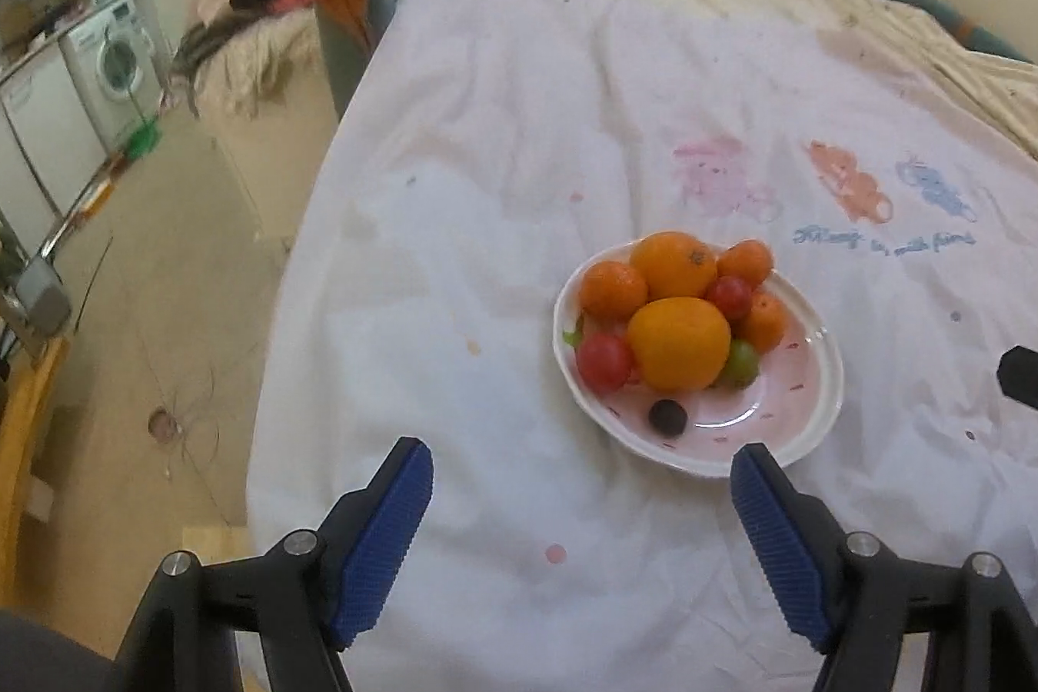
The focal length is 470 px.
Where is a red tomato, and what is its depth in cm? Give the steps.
Position in the image: (602, 359)
Edge pixels: (590, 335), (618, 390)
Size in the image = √((618 − 590)² + (390 − 335)²) = 62 px
Actual size ≈ 3.5 cm
Distance from the camera = focal length × actual size ÷ size in the image = 470 × 3.5 ÷ 62 = 26.5 cm
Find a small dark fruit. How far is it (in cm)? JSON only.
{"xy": [666, 416], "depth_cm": 27.1}
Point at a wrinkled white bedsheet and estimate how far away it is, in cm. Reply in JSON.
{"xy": [577, 139], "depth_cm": 44.6}
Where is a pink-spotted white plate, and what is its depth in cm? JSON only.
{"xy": [800, 423], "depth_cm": 27.1}
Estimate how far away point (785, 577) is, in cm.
7.4
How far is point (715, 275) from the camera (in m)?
0.310
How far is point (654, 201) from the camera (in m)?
0.402
